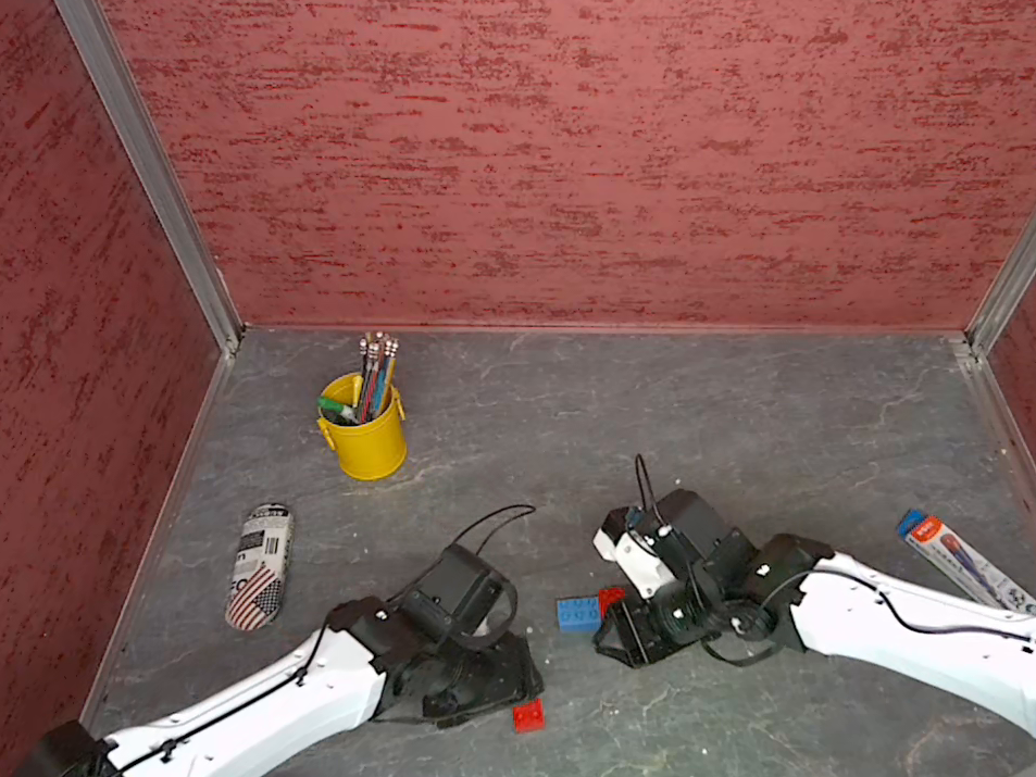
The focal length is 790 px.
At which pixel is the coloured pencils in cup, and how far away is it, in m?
(379, 351), 0.970 m
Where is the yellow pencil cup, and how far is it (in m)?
(375, 448), 1.036 m
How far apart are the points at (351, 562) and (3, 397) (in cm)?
40.8
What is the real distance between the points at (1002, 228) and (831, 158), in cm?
31.2
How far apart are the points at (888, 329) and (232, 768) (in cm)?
111.2
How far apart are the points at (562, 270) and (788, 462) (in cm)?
42.7
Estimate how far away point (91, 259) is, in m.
0.917
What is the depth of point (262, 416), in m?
1.133
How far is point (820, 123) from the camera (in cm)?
98.7
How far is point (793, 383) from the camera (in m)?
1.182
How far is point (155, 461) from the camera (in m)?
1.066
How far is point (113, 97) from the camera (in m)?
0.938
